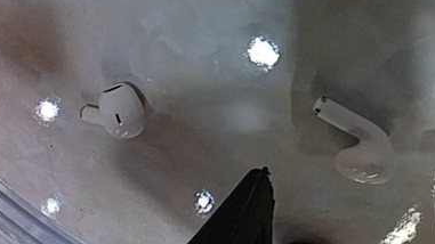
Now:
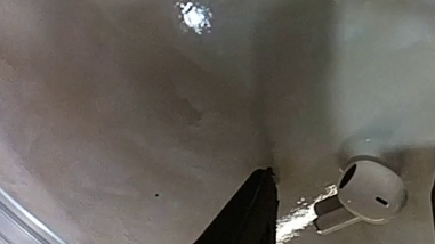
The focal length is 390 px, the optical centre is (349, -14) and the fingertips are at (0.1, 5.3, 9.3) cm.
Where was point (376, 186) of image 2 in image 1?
[123, 107]
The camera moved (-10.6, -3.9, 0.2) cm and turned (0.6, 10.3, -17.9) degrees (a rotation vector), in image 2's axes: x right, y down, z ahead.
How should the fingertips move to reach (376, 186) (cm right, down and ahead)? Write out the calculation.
In image 1: (123, 107)
Lens distortion: too large to triangulate
Estimated depth ≈ 9.1 cm
Right of the camera ≈ 0.7 cm
Down from the camera ≈ 5.1 cm
Offset = (right, down, depth) - fingertips = (0.7, 5.1, 9.1) - (0.1, 5.3, 9.3) = (0.6, -0.2, -0.2) cm
Between the fingers? yes
